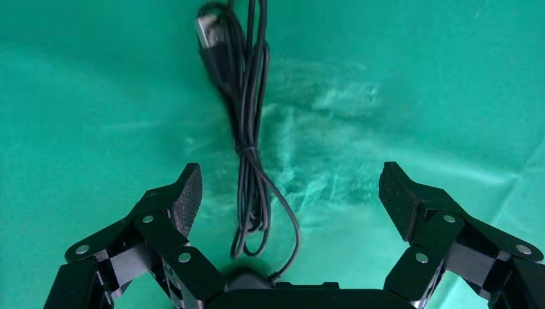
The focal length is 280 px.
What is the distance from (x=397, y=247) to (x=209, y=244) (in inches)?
6.03

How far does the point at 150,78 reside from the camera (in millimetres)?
155

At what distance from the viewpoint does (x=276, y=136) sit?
0.589ft

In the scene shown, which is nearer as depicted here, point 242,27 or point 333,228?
point 242,27

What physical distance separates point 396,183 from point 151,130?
0.447ft

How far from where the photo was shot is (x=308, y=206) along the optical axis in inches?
7.96

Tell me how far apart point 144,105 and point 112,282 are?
0.329ft

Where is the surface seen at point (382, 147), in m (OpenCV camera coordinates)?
(0.077, -0.007, 0.198)

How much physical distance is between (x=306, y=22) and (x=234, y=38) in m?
0.043

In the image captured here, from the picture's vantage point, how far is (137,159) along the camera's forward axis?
0.549 ft

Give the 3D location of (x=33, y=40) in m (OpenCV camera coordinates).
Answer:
(-0.121, -0.058, 0.139)

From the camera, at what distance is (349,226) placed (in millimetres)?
215

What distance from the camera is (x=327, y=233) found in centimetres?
21.3

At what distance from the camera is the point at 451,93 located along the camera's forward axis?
0.195 m

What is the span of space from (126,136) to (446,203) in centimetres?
16.5

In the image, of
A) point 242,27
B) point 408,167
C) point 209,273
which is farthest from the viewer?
point 408,167

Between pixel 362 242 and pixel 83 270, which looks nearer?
pixel 83 270

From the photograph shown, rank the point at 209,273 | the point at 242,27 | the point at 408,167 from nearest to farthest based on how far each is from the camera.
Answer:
the point at 209,273 < the point at 242,27 < the point at 408,167

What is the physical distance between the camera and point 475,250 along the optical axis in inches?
3.60

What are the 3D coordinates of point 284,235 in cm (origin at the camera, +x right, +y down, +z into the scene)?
(0.7, 5.8, 20.6)

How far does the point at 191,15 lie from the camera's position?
0.149m

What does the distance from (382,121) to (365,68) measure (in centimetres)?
3.8

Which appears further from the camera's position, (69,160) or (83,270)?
(69,160)
